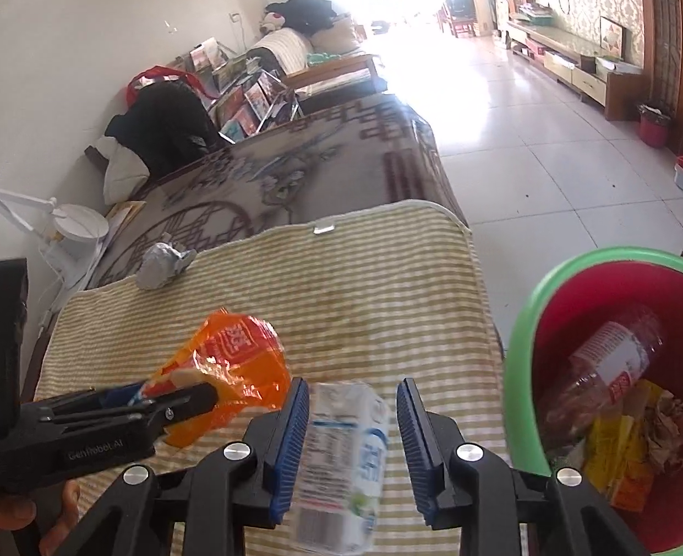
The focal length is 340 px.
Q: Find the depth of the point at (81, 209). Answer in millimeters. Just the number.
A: 649
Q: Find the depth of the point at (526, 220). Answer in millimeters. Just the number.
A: 1261
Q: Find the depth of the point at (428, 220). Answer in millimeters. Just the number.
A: 351
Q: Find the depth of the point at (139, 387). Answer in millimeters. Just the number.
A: 203
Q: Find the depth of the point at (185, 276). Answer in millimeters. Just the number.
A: 444
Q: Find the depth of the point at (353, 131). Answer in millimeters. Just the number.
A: 563
